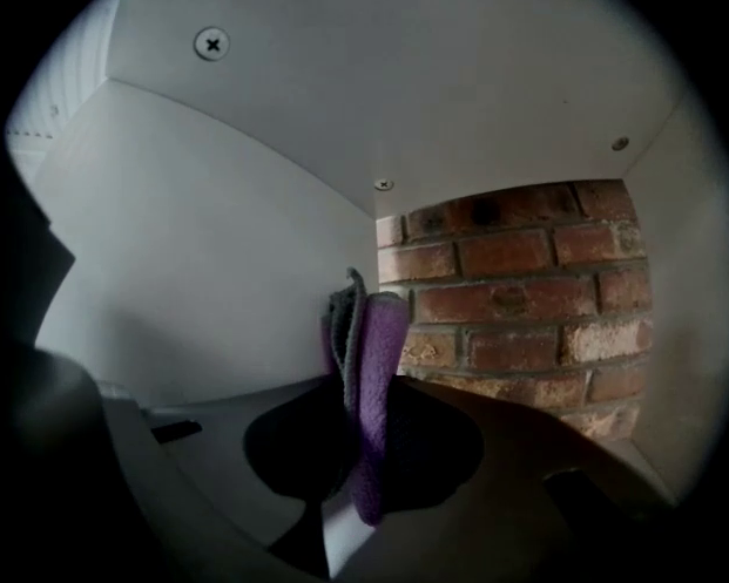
camera range to the point at (487, 387)	183 millimeters
nearer of the point at (371, 411) and the point at (477, 266)	the point at (371, 411)
distance between the point at (371, 411) and the point at (437, 263)	200 millimeters
lens-to-point at (444, 223) distance	222 millimeters
the point at (437, 263) distance from viewpoint	227 millimeters
